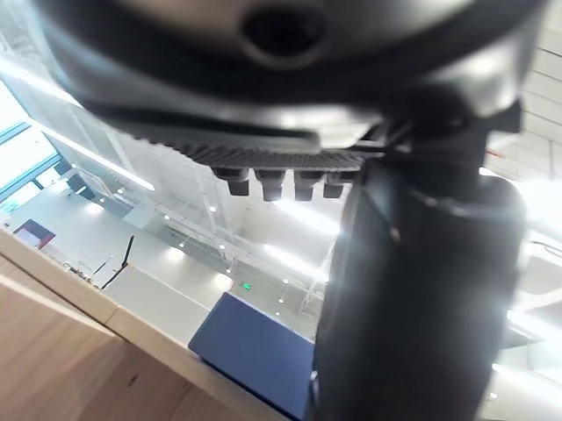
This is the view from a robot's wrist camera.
The distance from the camera to the spot at pixel (227, 150) is 0.061 m.
From the spot at pixel (419, 252) to the spot at pixel (252, 165) it is 0.054 m.
In this image, the depth of the spot at pixel (283, 79) is roughly 0.043 m.
Measured from the camera, the closer of the spot at pixel (348, 27) and the spot at pixel (252, 165) is the spot at pixel (348, 27).
